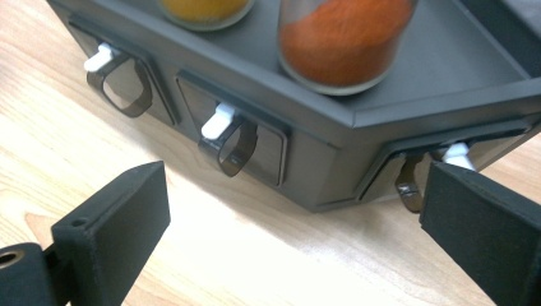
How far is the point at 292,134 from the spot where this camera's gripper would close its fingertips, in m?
0.036

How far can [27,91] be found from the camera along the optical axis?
0.966ft

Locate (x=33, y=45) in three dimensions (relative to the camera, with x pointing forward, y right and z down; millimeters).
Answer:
(329, -281, -129)

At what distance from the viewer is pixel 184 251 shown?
0.697 ft

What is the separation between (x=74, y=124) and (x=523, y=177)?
0.423m

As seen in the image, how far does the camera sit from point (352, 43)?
117 millimetres

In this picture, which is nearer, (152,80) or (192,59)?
(192,59)

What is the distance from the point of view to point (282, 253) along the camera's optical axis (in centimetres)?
21.2

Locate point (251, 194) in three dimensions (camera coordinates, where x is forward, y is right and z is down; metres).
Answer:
(0.235, -0.015, 0.035)

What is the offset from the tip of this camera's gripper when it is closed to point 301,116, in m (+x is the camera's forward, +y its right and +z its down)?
(0.016, 0.006, -0.023)

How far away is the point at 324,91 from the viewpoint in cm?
13.8

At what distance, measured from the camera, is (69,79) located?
11.90 inches

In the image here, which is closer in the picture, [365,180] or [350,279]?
[365,180]

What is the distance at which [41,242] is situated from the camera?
0.709ft

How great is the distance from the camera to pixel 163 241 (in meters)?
0.216

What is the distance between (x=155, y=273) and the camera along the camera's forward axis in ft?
0.672

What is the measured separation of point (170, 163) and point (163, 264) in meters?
0.086

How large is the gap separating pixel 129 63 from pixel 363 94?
0.494ft

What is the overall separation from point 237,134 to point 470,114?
121 mm

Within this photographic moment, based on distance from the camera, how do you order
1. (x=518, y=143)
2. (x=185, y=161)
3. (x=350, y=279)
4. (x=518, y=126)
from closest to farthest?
(x=518, y=126) < (x=518, y=143) < (x=350, y=279) < (x=185, y=161)

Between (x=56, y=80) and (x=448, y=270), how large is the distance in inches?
16.30

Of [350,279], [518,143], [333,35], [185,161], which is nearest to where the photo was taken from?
[333,35]

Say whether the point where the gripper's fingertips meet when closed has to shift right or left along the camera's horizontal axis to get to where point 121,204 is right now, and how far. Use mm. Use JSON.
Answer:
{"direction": "left", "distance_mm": 45}

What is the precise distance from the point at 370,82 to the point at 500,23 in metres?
0.098

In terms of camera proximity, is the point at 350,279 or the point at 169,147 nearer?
the point at 350,279

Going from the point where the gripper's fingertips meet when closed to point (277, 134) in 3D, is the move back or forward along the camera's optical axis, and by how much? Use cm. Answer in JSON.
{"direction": "forward", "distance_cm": 3.2}

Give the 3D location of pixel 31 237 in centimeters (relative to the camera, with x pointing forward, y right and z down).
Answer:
(21.9, -18.9, 6.7)
